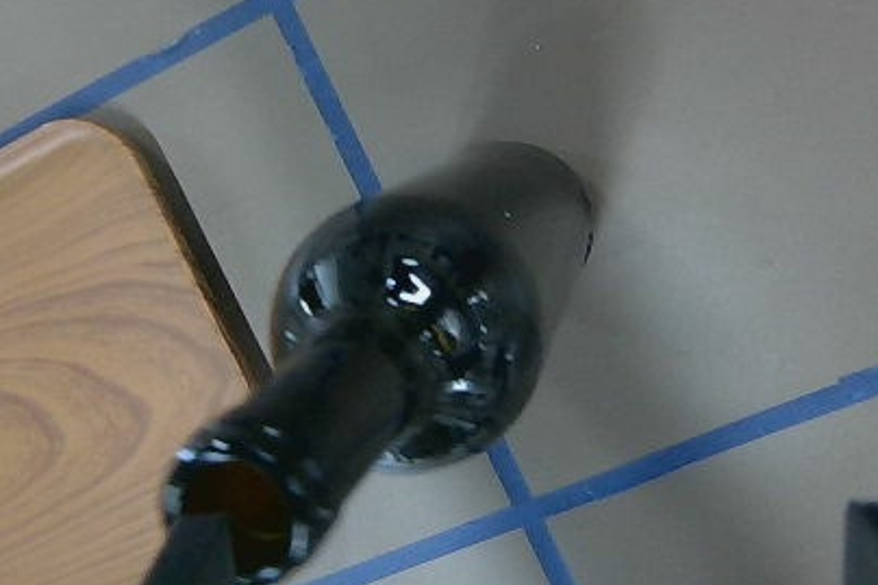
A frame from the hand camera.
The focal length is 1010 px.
- sideways move to the bottle near <431, 312>: left 0.018 m
- the bottle near <431, 312> forward distance from tips along the gripper's pointing direction: 0.075 m
- in-hand camera vertical offset from the gripper's centerline to the bottle near <431, 312>: up 0.014 m
